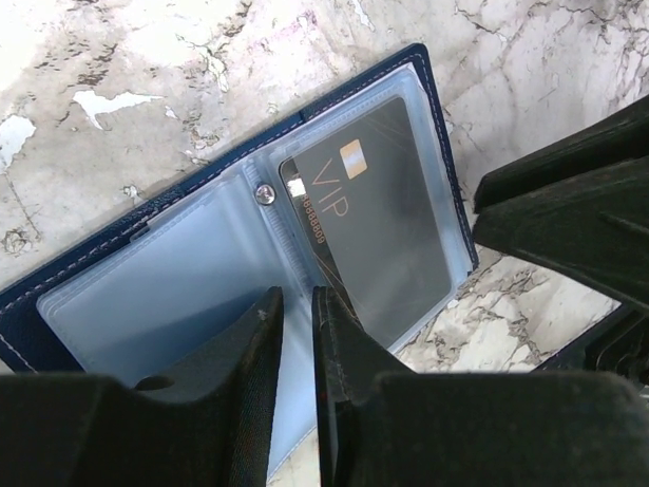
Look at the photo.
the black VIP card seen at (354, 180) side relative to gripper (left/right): right
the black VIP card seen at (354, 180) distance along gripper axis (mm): 36
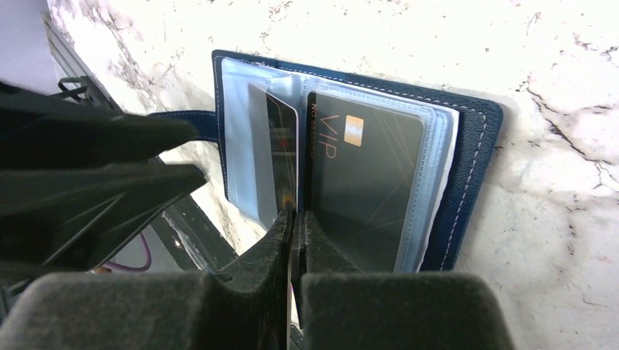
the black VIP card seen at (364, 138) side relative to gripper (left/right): right
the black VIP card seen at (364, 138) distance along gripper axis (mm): 7
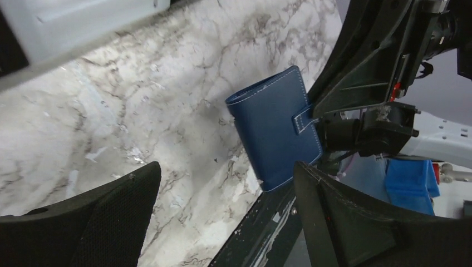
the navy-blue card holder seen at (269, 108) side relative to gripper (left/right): right
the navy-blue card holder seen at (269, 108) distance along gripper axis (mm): 72
